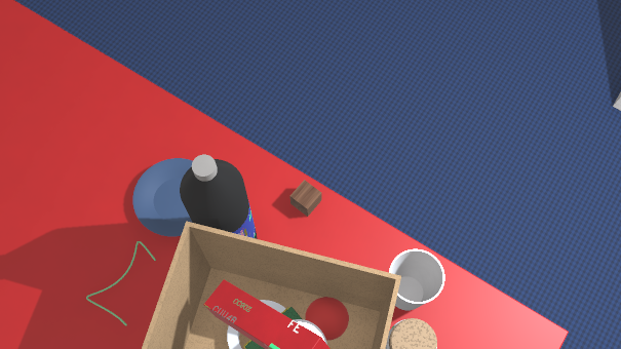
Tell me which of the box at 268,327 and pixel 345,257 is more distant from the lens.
Pixel 345,257, I'd say.

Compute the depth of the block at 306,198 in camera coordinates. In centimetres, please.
I'd say 113.3 cm.

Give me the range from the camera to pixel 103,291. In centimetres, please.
I'd estimate 110.9 cm.

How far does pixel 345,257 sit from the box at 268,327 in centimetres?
My estimate is 27.5 cm.

